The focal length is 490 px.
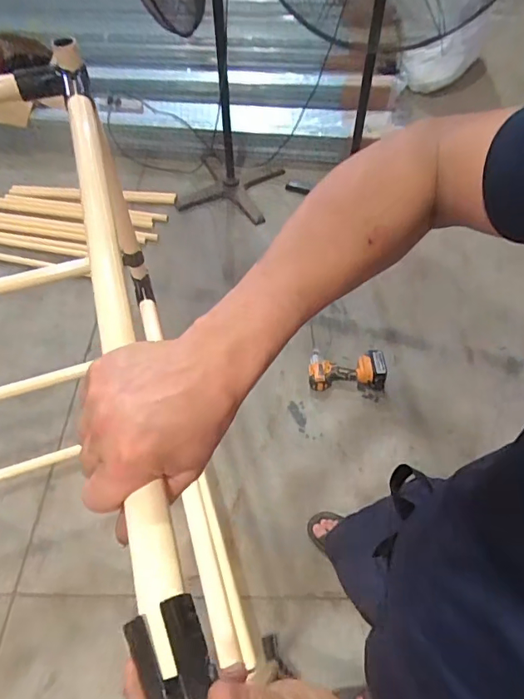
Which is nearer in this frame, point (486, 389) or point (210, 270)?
point (486, 389)

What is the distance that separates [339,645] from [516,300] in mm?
1506

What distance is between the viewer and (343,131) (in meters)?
2.646

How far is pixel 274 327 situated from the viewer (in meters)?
0.336

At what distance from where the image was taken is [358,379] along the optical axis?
165.6 centimetres

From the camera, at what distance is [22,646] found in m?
1.271

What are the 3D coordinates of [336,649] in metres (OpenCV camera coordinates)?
(0.193, 0.775, 1.254)

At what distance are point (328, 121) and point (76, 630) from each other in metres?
2.533

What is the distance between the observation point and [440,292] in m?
2.023

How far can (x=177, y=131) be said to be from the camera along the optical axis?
8.794 feet

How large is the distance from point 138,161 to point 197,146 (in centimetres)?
33.7

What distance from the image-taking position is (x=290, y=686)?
28.1 cm

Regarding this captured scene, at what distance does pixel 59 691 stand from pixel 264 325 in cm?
131.5

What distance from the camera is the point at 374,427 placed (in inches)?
62.38

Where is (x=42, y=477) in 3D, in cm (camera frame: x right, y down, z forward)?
(-70.9, 41.1, 156.3)

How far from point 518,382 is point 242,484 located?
100.3 cm

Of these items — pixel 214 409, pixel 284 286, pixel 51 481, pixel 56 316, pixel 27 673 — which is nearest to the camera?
pixel 214 409

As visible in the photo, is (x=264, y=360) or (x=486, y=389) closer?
(x=264, y=360)

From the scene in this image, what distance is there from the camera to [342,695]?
1162 mm

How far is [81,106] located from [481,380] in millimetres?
1537

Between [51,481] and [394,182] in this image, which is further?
[51,481]

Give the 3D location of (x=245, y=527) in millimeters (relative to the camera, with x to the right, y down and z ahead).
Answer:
(-47, 512, 1398)

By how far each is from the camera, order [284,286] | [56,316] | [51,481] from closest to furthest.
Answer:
[284,286]
[51,481]
[56,316]
